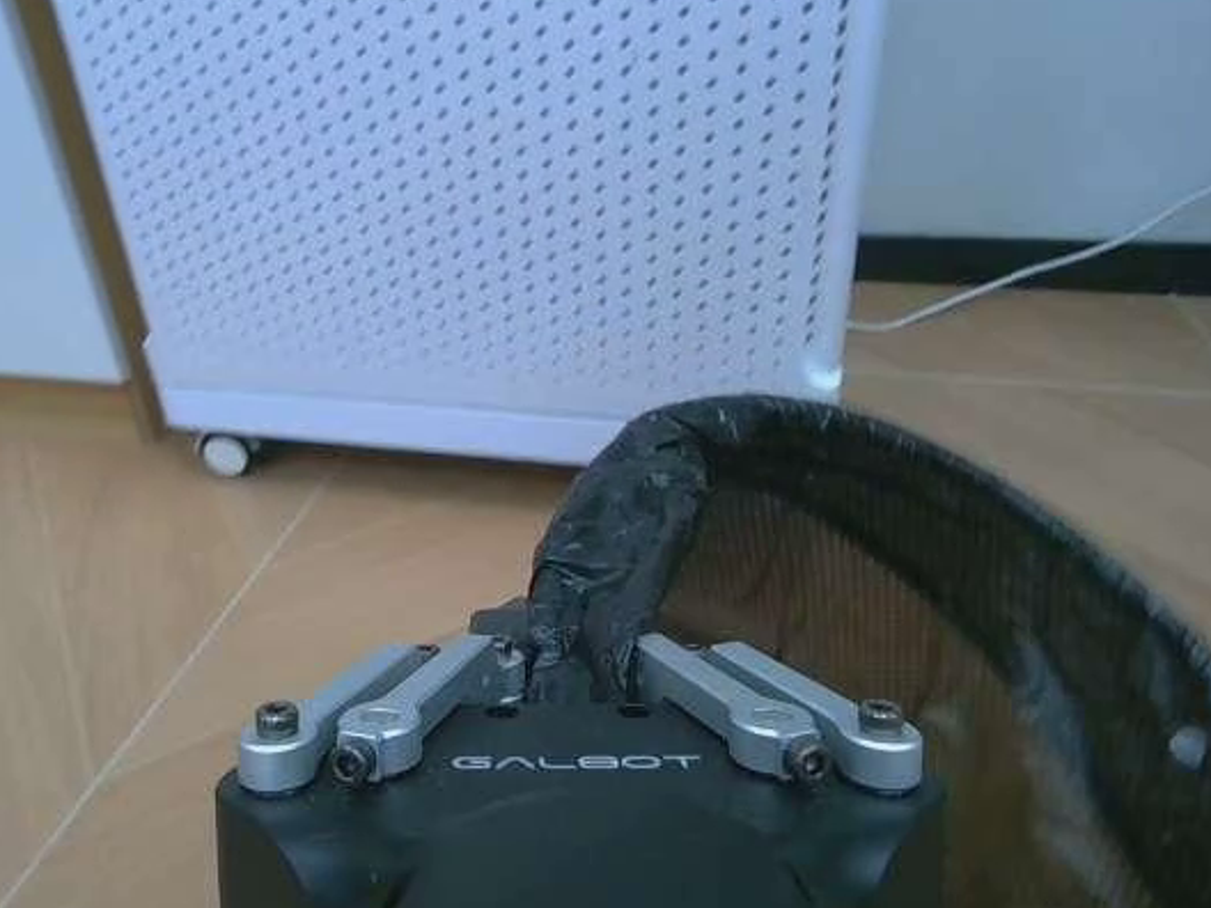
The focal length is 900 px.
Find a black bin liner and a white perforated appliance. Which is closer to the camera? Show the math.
Black bin liner: at (806, 530), depth ≈ 27.2 cm
White perforated appliance: at (480, 143), depth ≈ 59.3 cm
Comparison: 27.2 < 59.3
Closer to the camera: black bin liner
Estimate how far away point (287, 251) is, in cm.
67.7
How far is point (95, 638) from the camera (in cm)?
65.6
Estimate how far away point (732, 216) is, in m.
0.573
